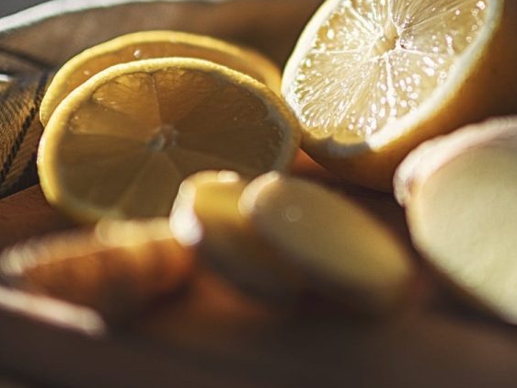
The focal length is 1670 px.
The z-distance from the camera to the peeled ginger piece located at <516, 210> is 364 millimetres.
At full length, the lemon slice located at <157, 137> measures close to 63 millimetres.
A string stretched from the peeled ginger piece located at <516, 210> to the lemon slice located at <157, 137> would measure 98 millimetres.
